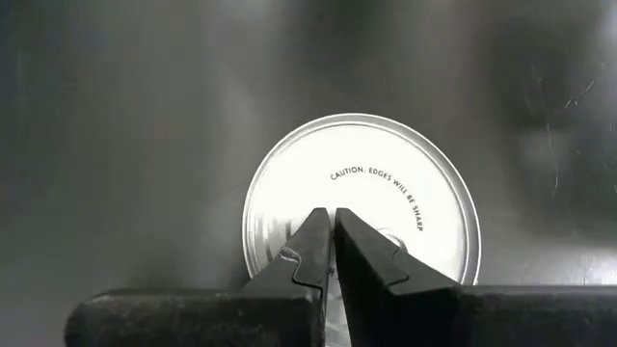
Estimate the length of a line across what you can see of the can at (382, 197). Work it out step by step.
True size ≈ 10.8 cm
Endpoints: (248, 193), (472, 200)
Size in the image = sqrt((472 - 248)^2 + (200 - 193)^2) = 224 px
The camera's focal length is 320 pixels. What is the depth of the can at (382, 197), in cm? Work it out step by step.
Depth = focal length * true size / size in the image = 320 * 10.8 / 224 = 15.4 cm
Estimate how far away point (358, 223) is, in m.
0.09
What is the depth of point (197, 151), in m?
0.14
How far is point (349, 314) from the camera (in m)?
0.09
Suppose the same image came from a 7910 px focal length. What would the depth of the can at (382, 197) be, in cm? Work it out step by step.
Depth = focal length * true size / size in the image = 7910 * 10.8 / 224 = 381.4 cm
